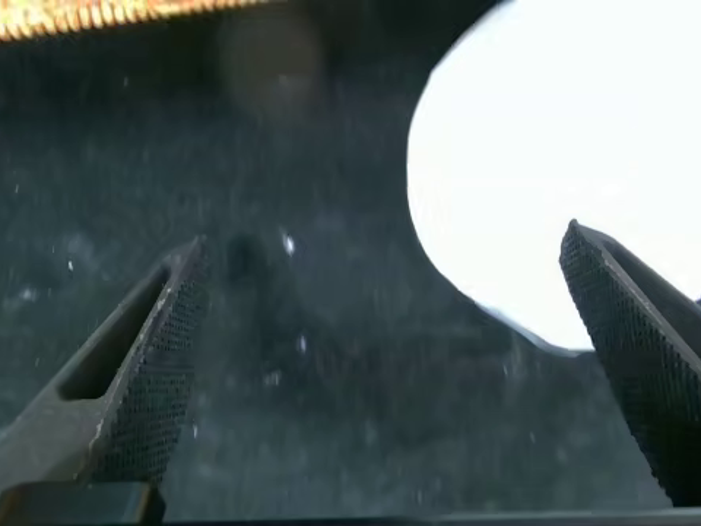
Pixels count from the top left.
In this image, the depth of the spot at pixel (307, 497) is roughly 7 inches.
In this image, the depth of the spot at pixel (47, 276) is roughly 5 inches.
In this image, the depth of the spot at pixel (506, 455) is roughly 7 inches.
